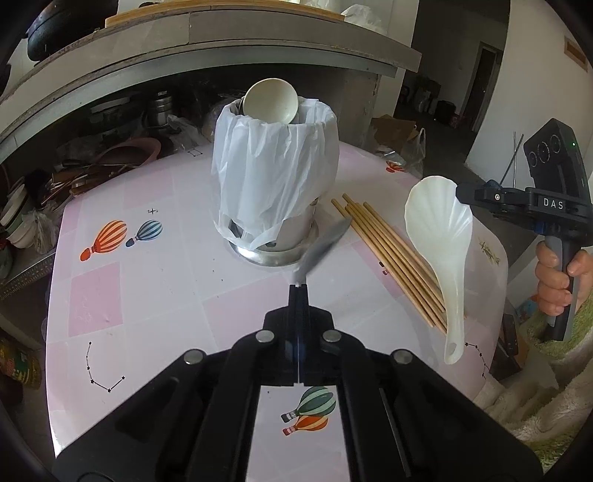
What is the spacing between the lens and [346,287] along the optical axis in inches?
10.02

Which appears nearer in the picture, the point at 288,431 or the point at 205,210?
the point at 288,431

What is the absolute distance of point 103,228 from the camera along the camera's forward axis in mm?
263

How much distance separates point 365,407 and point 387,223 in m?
0.317

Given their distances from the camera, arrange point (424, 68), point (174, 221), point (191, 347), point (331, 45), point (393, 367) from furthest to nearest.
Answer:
1. point (424, 68)
2. point (331, 45)
3. point (174, 221)
4. point (191, 347)
5. point (393, 367)

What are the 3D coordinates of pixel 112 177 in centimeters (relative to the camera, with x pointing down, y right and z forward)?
(-13.1, -41.5, 37.0)

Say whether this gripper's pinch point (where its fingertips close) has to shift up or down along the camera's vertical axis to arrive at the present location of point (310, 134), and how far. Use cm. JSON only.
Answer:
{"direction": "up", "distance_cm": 11.2}

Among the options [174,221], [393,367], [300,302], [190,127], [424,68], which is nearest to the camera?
[393,367]

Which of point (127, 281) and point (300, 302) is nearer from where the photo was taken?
point (300, 302)

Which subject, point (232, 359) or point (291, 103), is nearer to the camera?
point (232, 359)

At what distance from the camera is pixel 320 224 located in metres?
0.322

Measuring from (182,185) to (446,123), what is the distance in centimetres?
476.1

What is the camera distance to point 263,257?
0.264m

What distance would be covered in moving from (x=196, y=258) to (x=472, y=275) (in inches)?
15.92

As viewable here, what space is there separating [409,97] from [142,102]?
4689mm

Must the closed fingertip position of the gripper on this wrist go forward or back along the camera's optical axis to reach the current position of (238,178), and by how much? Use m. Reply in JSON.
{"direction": "forward", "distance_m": 0.042}

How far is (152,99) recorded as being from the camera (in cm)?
54.8

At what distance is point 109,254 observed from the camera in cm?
23.8

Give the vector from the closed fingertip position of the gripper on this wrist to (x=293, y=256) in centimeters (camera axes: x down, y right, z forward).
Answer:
(-1.1, -0.5, 14.1)

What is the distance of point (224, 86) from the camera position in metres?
0.717

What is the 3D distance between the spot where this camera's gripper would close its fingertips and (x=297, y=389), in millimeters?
109

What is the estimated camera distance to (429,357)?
0.195m

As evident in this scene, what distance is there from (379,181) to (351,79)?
29.4cm

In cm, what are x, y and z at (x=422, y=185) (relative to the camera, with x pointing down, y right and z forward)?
(-4.4, 10.9, 17.5)

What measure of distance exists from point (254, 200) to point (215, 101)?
21.17 inches

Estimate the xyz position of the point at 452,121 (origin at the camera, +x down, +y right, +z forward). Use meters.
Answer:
(-2.204, 2.987, 3.239)

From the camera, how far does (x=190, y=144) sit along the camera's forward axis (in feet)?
1.676
